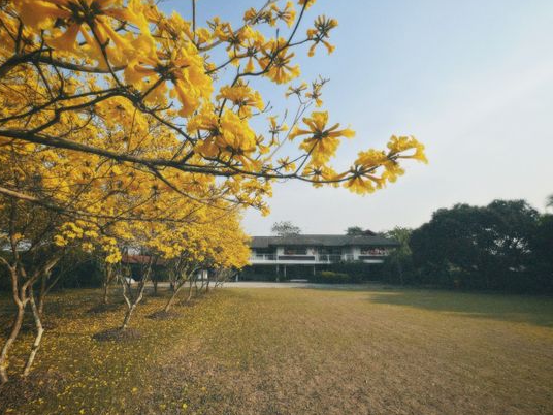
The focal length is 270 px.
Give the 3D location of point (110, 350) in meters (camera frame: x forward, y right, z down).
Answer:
(6.05, -3.85, 3.31)

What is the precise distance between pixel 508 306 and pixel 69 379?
19.3 metres

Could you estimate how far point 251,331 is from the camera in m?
8.26

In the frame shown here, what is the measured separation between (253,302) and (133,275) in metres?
21.8

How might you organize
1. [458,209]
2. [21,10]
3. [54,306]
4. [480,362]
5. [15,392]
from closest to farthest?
1. [21,10]
2. [15,392]
3. [480,362]
4. [54,306]
5. [458,209]

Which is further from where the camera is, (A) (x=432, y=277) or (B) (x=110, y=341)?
(A) (x=432, y=277)

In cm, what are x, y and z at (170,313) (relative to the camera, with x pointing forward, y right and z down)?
(1046, -423, 421)

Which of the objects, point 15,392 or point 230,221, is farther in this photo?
point 230,221

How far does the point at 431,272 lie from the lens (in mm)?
28460

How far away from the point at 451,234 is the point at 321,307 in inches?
806

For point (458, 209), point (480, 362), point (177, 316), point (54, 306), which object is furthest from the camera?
point (458, 209)

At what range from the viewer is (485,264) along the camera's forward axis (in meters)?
25.0

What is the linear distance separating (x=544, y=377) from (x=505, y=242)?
2505 cm

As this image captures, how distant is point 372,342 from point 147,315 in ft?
26.9

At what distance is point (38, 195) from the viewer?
10.5ft

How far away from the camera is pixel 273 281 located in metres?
33.6

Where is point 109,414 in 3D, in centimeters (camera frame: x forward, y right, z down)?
(355, -227, 281)

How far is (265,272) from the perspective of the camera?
36.2 m

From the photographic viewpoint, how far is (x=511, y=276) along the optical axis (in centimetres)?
2346

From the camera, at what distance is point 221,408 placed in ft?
12.6

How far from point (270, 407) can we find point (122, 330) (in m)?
5.34

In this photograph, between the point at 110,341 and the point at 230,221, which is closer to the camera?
the point at 110,341

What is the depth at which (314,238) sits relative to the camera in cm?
3966
